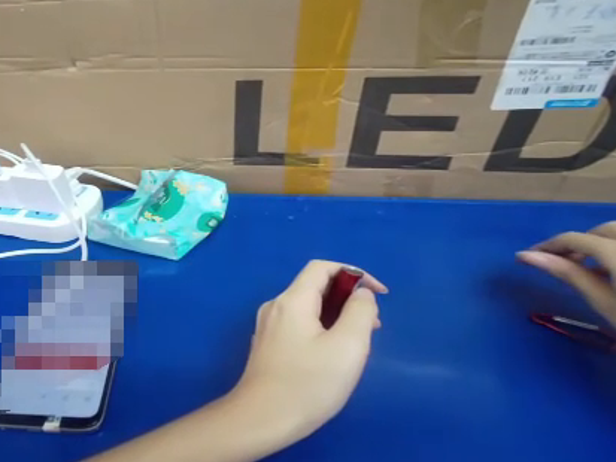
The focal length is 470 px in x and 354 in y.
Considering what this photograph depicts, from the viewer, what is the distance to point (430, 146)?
0.50 metres

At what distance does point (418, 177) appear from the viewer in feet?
1.73

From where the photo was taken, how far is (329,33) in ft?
1.28

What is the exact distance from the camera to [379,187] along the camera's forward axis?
0.53 metres

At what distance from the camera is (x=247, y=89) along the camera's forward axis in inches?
16.59

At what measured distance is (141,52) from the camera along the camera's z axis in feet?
1.23

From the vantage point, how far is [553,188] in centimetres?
55.1

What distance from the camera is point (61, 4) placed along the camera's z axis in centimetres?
32.4

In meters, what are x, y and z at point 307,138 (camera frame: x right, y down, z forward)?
(0.000, -0.119, 0.473)

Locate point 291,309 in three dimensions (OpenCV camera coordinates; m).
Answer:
(-0.011, 0.056, 0.279)

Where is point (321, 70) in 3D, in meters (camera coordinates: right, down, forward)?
(0.014, -0.185, 0.417)

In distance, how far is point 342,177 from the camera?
0.52m
